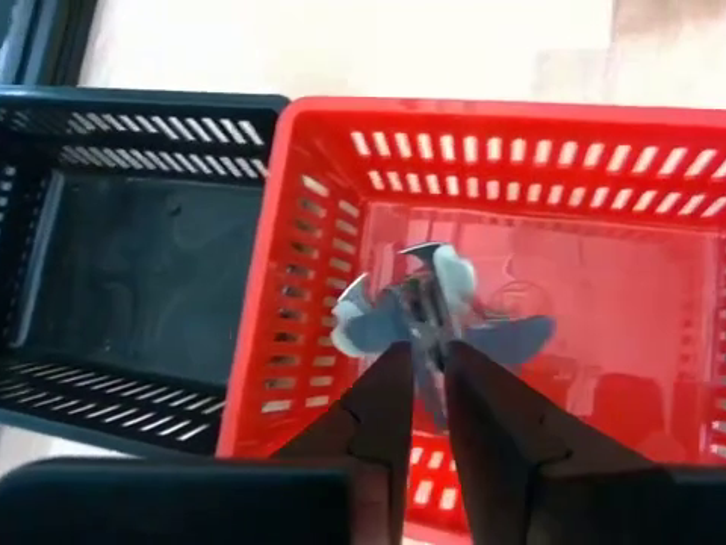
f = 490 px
[request] Estimate depth: the spot at (554,238).
[reply] 174 mm
[request] What is the depth value of the spot at (528,59)?
[reply] 189 mm
[request] Give the depth of the spot at (269,24) relative to the camera.
[reply] 221 mm
[request] Say whether the spot at (215,158) is located less than 300 mm from the camera that shot this. Answer yes or no.
[reply] yes
